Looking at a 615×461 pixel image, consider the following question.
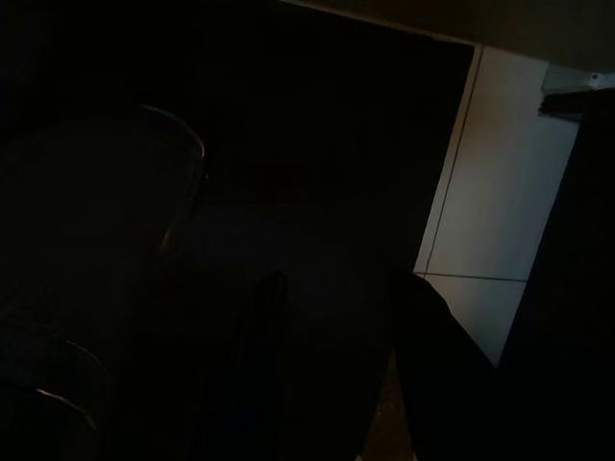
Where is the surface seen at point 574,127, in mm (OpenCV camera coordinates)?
(461, -167, 664)

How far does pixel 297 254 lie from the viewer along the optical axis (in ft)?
1.971

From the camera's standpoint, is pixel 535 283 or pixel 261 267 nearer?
pixel 261 267

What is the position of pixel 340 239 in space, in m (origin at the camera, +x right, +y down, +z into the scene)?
(0.055, 0.023, 0.610)

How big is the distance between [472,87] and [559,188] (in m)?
0.259

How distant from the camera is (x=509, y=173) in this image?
0.664m

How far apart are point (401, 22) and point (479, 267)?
17.19 inches

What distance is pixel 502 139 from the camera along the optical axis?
64.4 centimetres

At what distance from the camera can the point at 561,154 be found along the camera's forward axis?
2.213ft

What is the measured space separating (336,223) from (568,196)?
0.418 meters

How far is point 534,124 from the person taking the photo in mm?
650

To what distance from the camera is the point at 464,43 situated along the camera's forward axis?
1.874 ft

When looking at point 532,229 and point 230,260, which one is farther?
point 532,229

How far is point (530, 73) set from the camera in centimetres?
62.2

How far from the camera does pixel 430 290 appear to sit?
94 mm

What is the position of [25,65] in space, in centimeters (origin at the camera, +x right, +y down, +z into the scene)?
(-34.9, -19.8, 48.7)

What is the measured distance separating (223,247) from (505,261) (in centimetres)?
50.9

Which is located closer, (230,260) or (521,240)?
(230,260)

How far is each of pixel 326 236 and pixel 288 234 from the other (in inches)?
2.32

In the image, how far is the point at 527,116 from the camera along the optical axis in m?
0.644

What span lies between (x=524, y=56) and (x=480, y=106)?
9.4 centimetres
